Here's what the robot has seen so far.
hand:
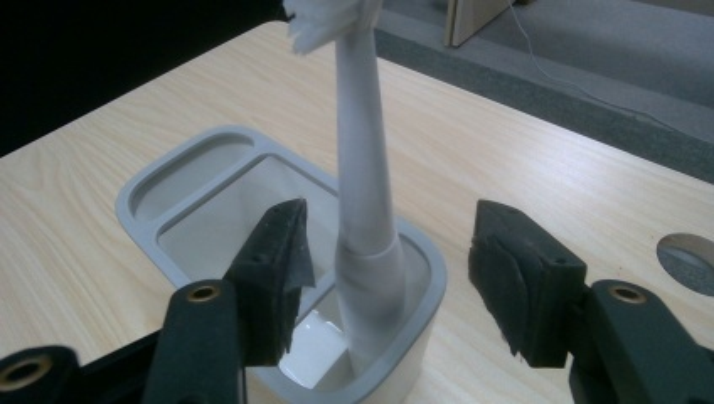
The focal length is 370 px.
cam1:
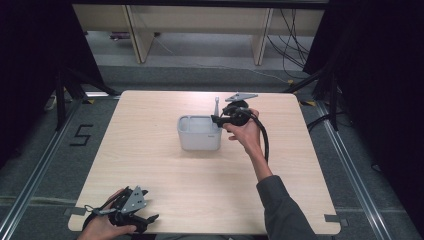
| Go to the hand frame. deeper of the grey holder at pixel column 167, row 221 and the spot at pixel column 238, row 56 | spot at pixel column 238, row 56 |
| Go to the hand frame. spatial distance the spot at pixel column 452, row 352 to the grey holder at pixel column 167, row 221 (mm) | 175 |
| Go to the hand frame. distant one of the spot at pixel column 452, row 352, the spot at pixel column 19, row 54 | spot at pixel column 19, row 54 |
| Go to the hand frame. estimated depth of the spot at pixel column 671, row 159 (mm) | 1139 |
